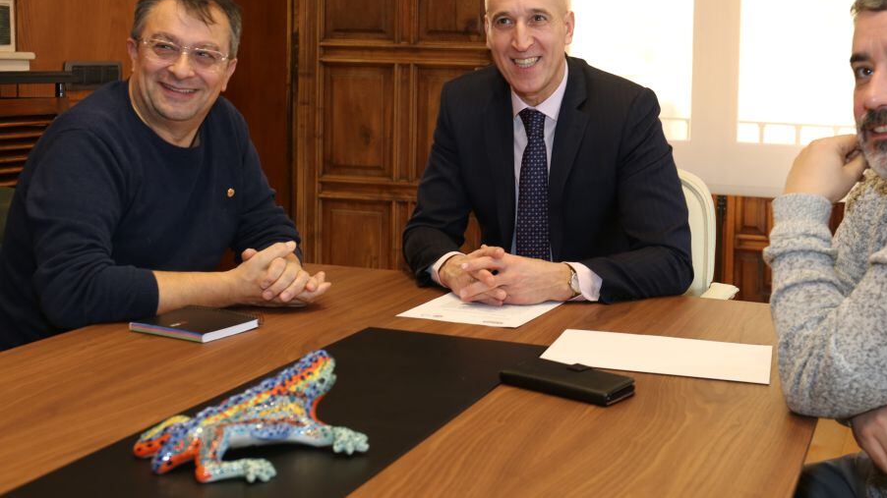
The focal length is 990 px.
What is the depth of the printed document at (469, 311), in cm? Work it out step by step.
Endpoints: (398, 316), (561, 303)
Real span ≈ 30.2 cm
Apparent span = √((561 − 398)² + (316 − 303)²) = 164 px
Depth = focal length × real span / apparent span = 990 × 30.2 / 164 = 182.3 cm
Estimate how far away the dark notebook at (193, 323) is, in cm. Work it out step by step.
Endpoints: (130, 322), (252, 329)
Real span ≈ 20.4 cm
Apparent span = √((252 − 130)² + (329 − 322)²) = 122 px
Depth = focal length × real span / apparent span = 990 × 20.4 / 122 = 165.5 cm
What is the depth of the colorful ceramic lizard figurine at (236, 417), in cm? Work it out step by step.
Endpoints: (134, 455), (335, 368)
Real span ≈ 24.7 cm
Apparent span = √((335 − 134)² + (455 − 368)²) = 219 px
Depth = focal length × real span / apparent span = 990 × 24.7 / 219 = 111.7 cm
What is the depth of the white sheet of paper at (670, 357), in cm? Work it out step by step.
Endpoints: (550, 345), (771, 365)
Real span ≈ 35.5 cm
Apparent span = √((771 − 550)² + (365 − 345)²) = 222 px
Depth = focal length × real span / apparent span = 990 × 35.5 / 222 = 158.3 cm
